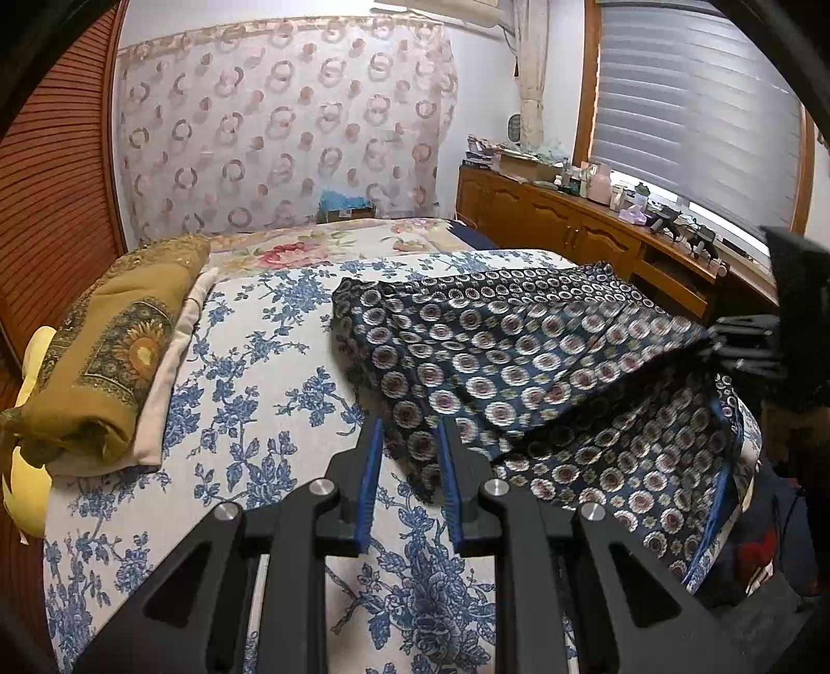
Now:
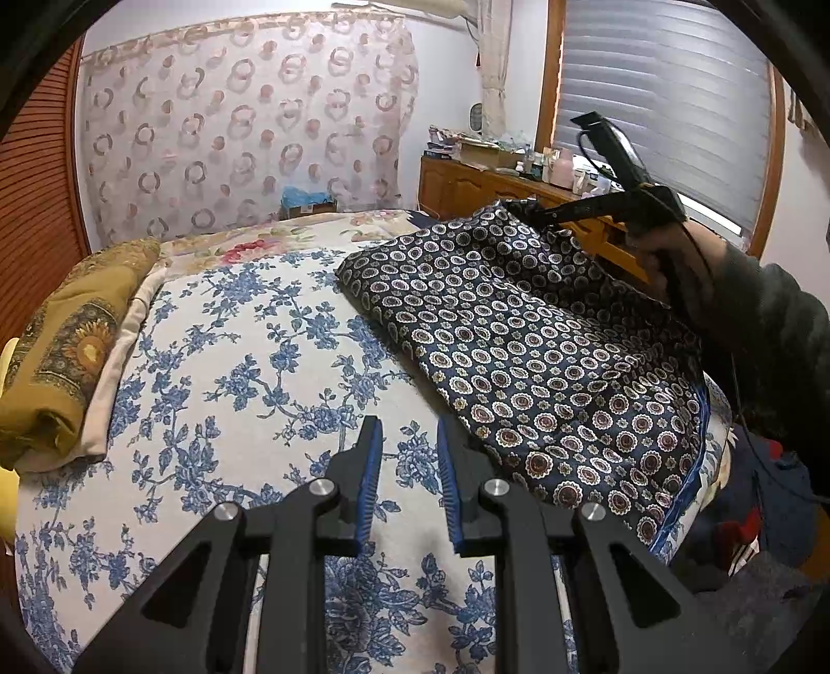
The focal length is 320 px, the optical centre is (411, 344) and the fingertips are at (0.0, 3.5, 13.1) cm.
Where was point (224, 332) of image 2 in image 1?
[290, 341]
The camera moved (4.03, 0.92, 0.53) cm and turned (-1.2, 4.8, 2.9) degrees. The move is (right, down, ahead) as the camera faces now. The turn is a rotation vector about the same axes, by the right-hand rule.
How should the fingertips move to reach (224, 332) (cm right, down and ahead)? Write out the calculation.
Match in image 1: (290, 341)
Lens distortion: too large to triangulate
Depth ≈ 25.8 cm
Right of the camera ≈ -17.2 cm
Down from the camera ≈ -1.1 cm
Offset = (right, down, depth) - fingertips = (-17.2, -1.1, 25.8) - (0.0, 3.5, 13.1) = (-17.2, -4.6, 12.7) cm
Is that point where the fingertips would close? no
